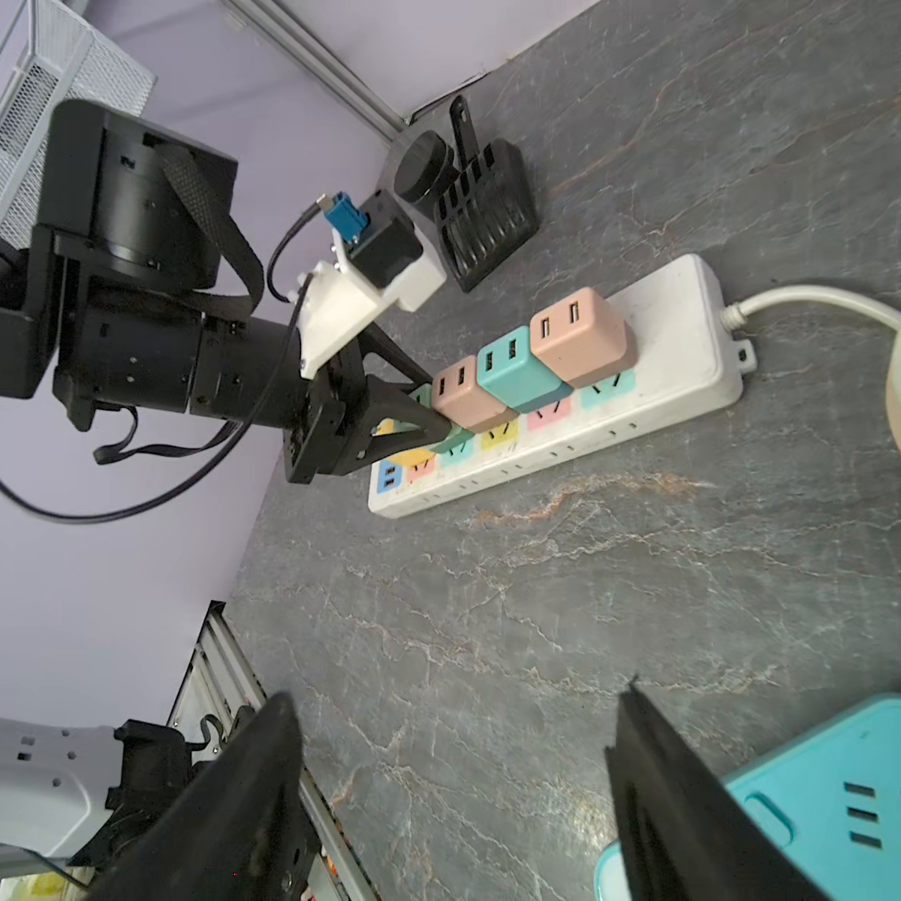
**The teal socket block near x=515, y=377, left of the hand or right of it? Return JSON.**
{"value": "right"}

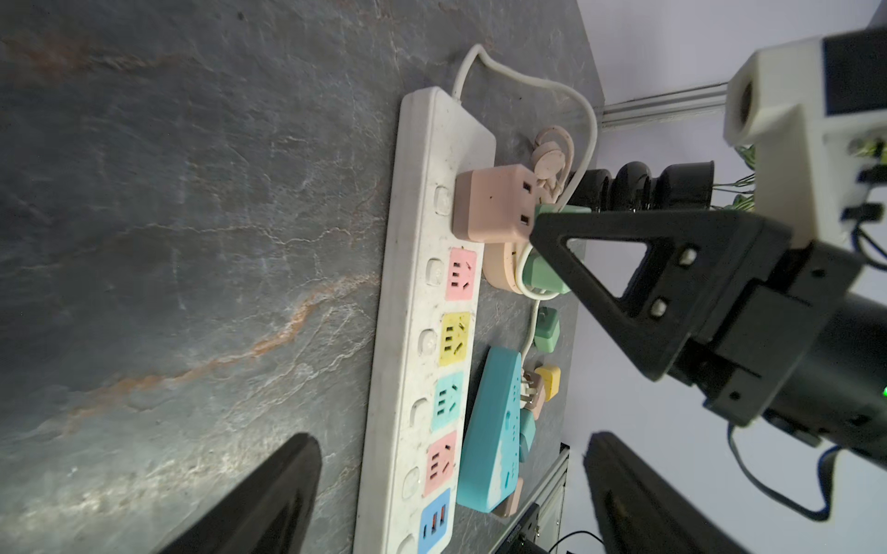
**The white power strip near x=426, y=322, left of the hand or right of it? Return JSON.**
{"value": "left"}

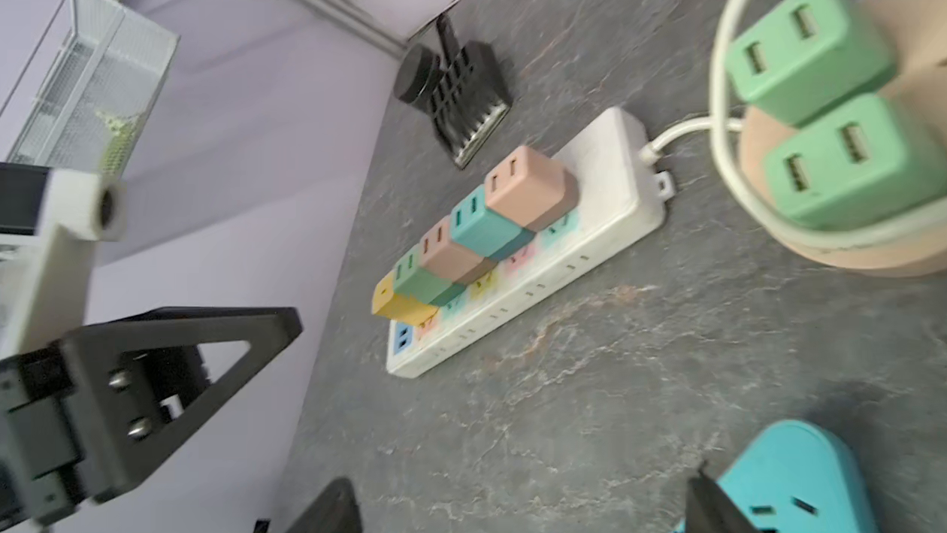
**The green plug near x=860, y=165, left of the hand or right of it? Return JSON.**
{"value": "right"}

